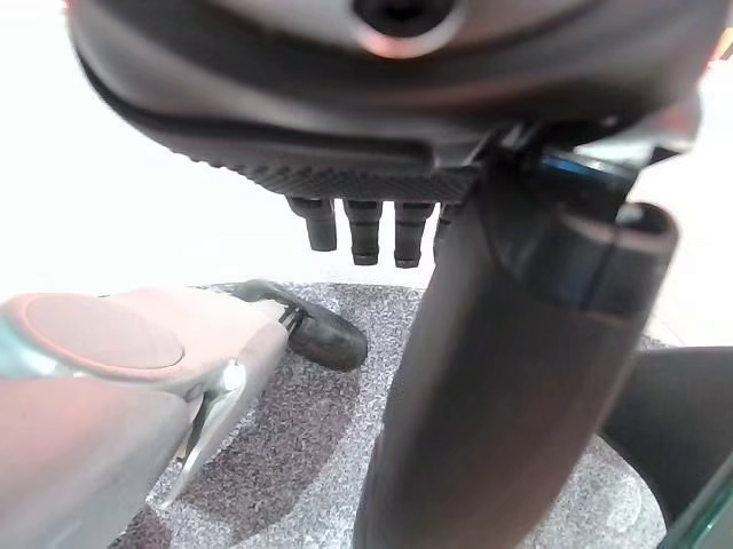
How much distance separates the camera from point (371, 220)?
0.608 feet

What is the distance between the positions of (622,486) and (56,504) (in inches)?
28.17

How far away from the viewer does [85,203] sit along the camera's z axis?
18.21 inches

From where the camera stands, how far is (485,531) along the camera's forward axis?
0.239 feet

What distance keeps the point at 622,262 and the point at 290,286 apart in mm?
472

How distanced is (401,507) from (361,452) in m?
0.439

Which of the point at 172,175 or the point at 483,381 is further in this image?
the point at 172,175

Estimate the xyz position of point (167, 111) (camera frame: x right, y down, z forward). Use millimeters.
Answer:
(-32, -27, 52)

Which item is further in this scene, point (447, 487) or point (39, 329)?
point (39, 329)

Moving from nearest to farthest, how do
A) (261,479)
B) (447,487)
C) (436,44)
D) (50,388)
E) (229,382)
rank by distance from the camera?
(436,44), (447,487), (50,388), (229,382), (261,479)

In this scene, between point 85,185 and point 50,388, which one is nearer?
point 50,388

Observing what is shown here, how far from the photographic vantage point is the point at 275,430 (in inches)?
18.49

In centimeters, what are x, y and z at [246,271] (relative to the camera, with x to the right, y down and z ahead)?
(-19.2, -2.5, 48.7)

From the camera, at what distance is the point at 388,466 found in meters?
0.085

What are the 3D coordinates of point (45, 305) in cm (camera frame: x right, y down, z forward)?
(-14.8, 0.7, 15.1)

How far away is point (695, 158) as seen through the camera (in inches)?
24.46

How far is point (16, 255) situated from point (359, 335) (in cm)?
45.2

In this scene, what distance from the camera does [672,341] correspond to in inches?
23.27

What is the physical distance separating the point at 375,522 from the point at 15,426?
4.38 inches

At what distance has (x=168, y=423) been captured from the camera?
0.155 metres

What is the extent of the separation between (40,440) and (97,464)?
20 millimetres

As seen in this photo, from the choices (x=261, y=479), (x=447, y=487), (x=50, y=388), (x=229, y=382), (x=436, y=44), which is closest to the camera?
(x=436, y=44)

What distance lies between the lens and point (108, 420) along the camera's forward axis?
0.127 metres
